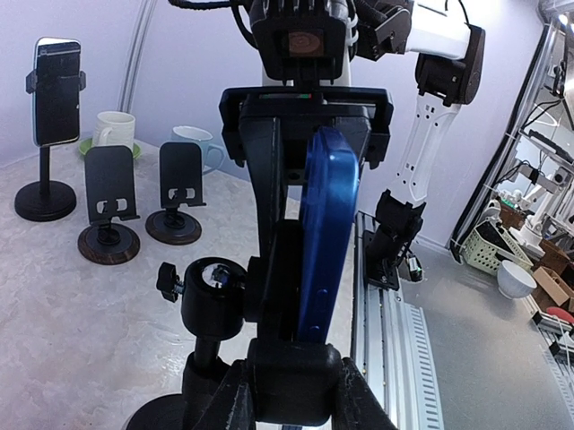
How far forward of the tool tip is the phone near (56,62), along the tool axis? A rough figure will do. 30cm.
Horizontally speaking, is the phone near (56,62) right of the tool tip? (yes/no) No.
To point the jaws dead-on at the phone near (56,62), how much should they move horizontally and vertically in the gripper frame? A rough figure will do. Left 30cm / up 13cm.
